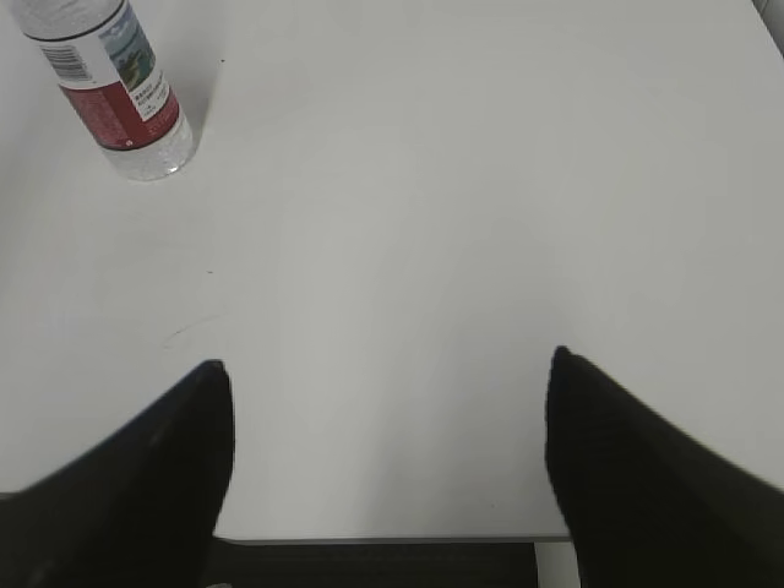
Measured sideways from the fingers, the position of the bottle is 0.166 meters left.
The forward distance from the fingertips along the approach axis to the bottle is 0.302 meters.
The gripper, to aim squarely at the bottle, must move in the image up.
